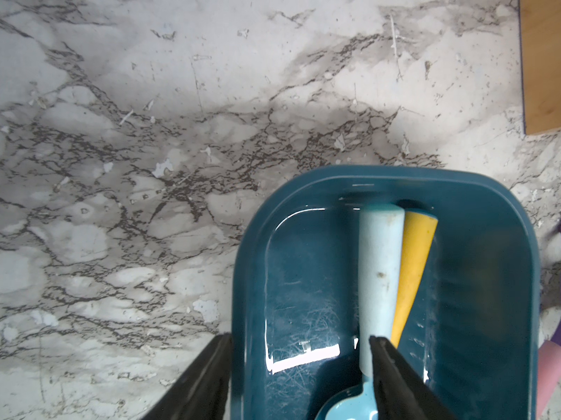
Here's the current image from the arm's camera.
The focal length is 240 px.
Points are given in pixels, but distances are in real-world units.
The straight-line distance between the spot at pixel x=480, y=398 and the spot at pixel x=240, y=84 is 0.249m.
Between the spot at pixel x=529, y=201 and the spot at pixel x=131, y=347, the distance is 0.334m.
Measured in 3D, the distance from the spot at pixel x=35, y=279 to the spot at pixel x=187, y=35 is 0.163m.
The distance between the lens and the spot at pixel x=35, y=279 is 0.147m.
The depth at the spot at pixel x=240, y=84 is 0.162m.
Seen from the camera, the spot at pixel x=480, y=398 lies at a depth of 0.141m.
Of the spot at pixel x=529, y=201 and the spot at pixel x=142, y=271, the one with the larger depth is the spot at pixel x=529, y=201.
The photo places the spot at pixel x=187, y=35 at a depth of 0.157m.
